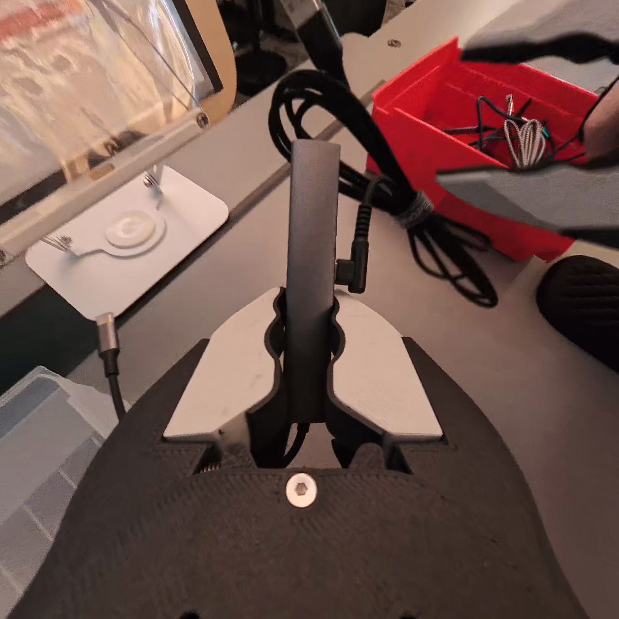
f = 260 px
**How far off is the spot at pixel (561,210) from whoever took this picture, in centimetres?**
about 10.5 cm

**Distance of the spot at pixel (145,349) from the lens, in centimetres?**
about 29.2 cm

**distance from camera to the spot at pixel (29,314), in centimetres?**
about 30.3 cm

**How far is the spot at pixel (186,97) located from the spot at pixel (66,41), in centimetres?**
about 8.0 cm

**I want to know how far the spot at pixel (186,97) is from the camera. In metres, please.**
about 0.233 m

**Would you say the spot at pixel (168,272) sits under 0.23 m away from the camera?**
no

